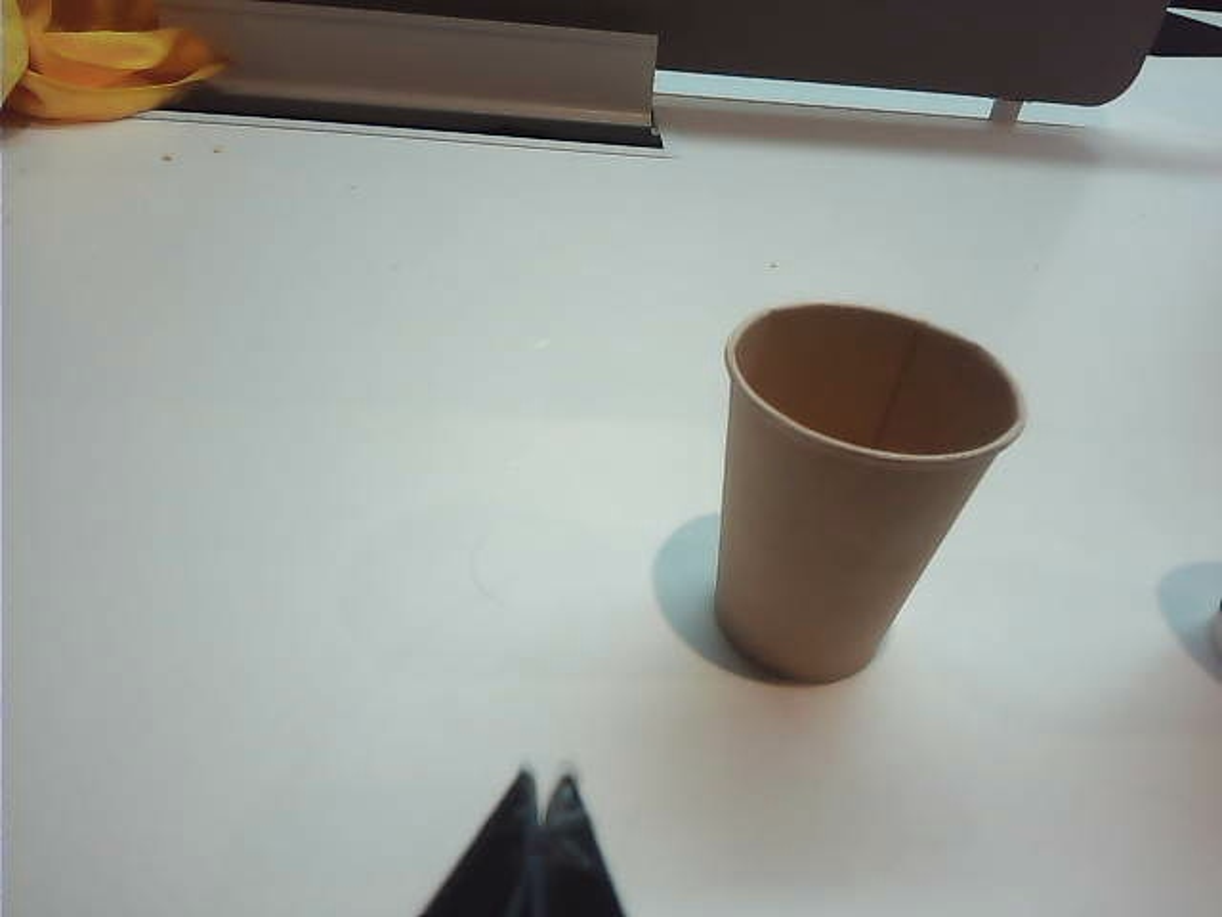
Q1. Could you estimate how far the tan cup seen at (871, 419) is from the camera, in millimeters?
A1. It's 262 mm away.

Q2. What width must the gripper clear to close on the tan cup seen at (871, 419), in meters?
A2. Looks like 0.062 m.

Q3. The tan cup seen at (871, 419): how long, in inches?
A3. 4.2 in end to end.

